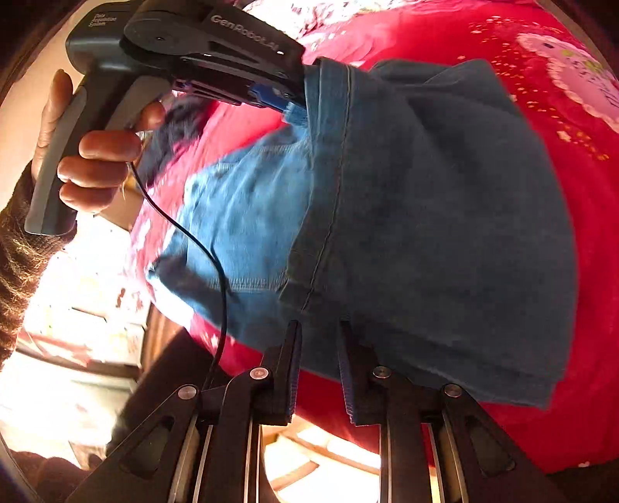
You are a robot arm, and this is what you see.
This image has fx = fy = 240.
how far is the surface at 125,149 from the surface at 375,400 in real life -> 0.171 metres
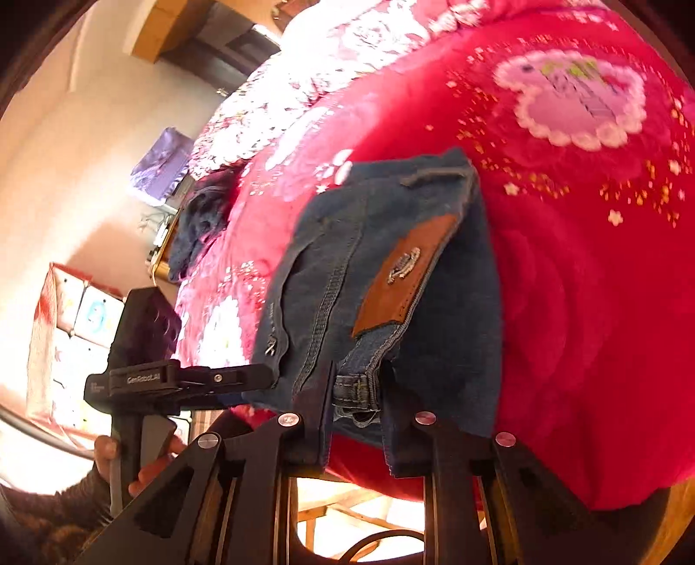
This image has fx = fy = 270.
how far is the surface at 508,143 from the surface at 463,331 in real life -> 0.184 metres
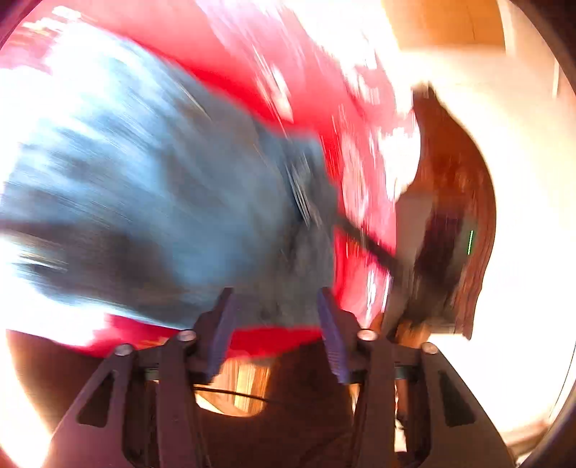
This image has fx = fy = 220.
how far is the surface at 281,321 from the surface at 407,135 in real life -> 0.917 metres
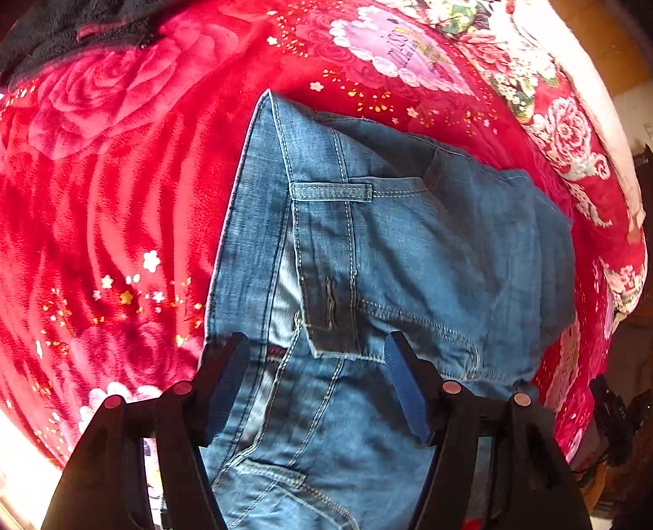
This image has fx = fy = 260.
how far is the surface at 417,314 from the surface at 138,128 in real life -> 0.263 metres
